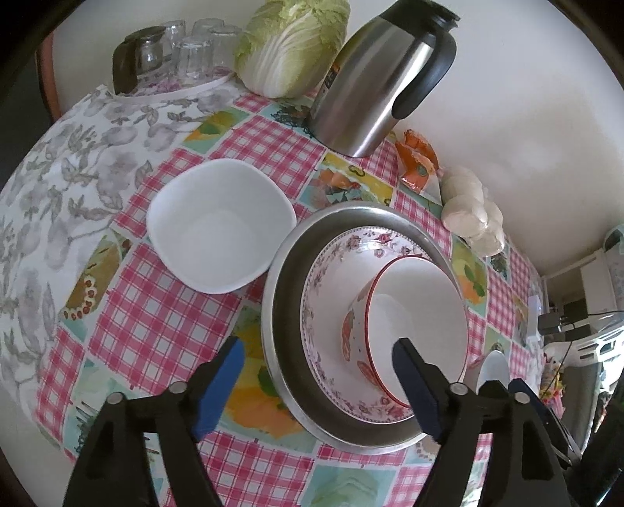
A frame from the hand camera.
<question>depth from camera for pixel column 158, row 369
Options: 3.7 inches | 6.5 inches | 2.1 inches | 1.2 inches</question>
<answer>6.5 inches</answer>
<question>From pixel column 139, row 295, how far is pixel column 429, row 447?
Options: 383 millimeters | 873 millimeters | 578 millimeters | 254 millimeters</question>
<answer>383 millimeters</answer>
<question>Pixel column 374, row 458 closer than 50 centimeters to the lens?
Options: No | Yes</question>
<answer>Yes</answer>
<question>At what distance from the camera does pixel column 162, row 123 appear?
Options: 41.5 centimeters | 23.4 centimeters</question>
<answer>23.4 centimeters</answer>
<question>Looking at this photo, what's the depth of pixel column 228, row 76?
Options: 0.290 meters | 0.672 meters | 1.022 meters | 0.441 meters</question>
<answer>0.290 meters</answer>
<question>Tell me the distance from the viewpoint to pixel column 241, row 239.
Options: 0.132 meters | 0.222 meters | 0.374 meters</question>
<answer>0.222 meters</answer>
